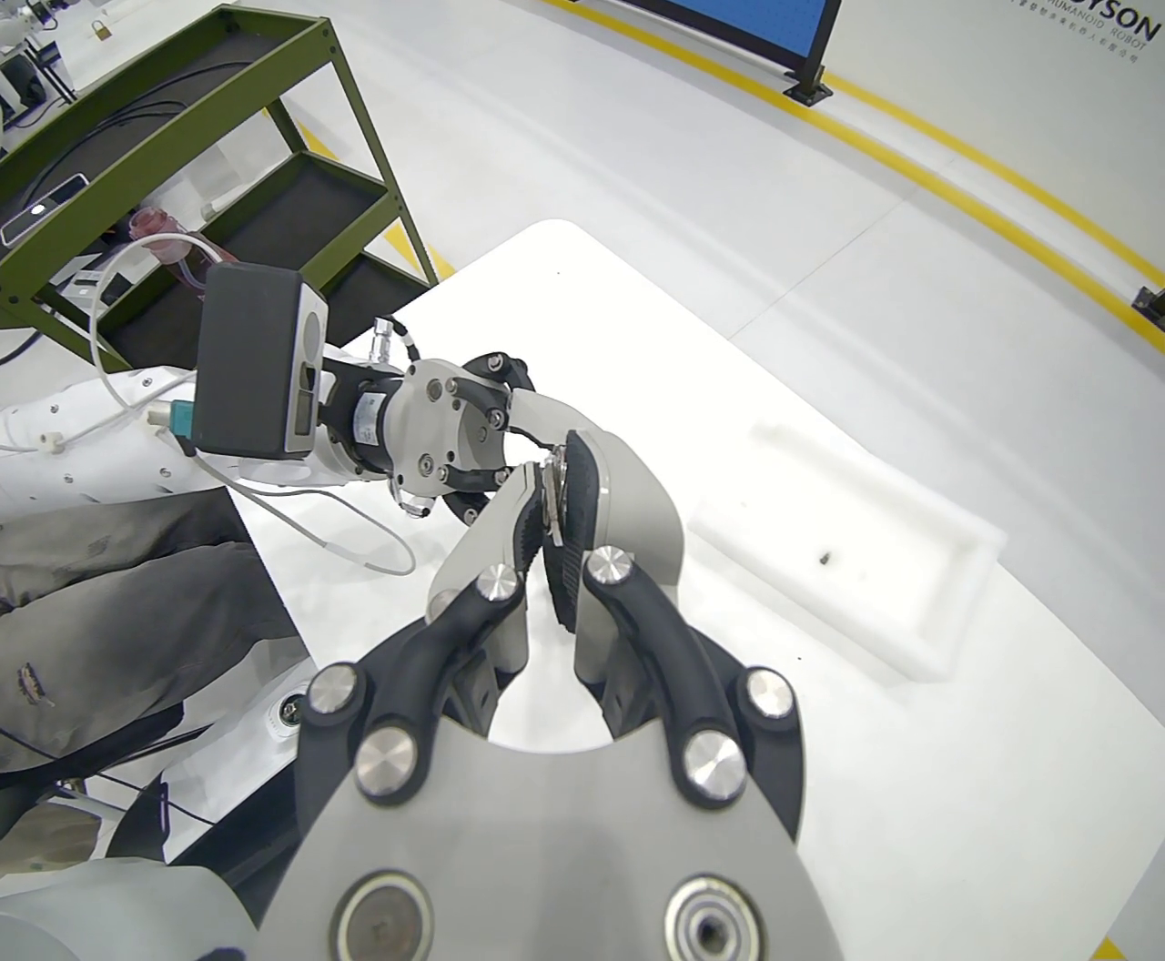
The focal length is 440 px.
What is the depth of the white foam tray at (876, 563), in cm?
39.6
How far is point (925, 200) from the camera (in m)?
1.459
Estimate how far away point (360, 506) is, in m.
0.501
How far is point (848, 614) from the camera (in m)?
0.385
